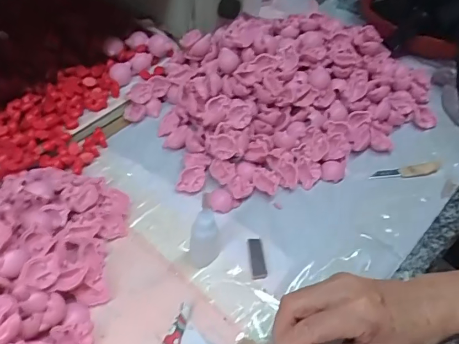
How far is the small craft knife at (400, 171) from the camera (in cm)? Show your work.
Edges: (369, 178), (441, 165)
Actual size across the line of sight: about 8.5 cm
Size in pixels = sqrt((441 - 369)^2 + (178 - 165)^2) = 73 px
Focal length: about 430 px
Distance = focal length * actual size / size in pixels = 430 * 8.5 / 73 = 50.1 cm
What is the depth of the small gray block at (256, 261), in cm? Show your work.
Edges: (253, 238), (260, 279)
Actual size across the line of sight: about 4.1 cm
Size in pixels = sqrt((260 - 253)^2 + (279 - 238)^2) = 42 px
Distance = focal length * actual size / size in pixels = 430 * 4.1 / 42 = 42.0 cm
